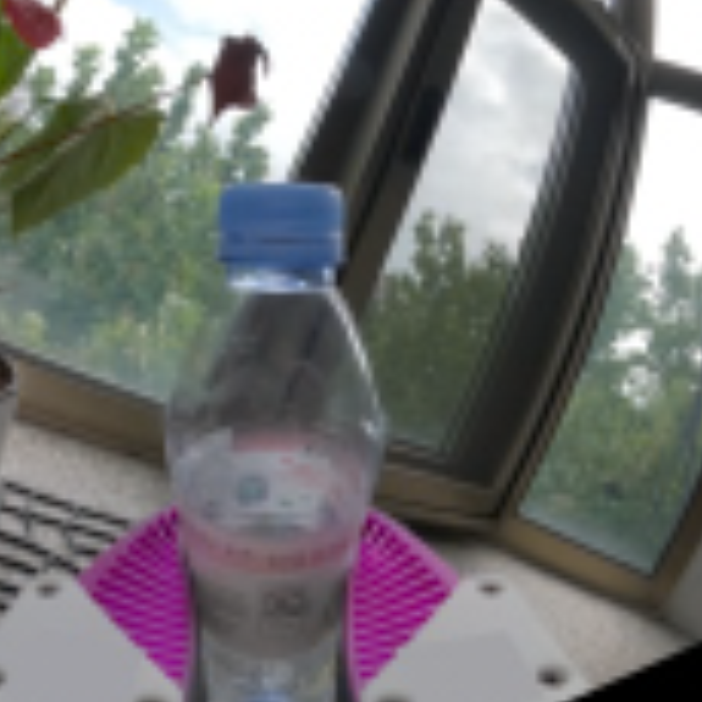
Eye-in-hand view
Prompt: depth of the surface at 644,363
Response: 39.8 in.

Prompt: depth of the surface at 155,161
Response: 26.1 in.

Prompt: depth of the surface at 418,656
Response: 3.3 in.

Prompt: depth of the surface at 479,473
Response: 39.6 in.

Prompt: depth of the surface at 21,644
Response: 2.8 in.

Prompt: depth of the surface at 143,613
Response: 3.7 in.

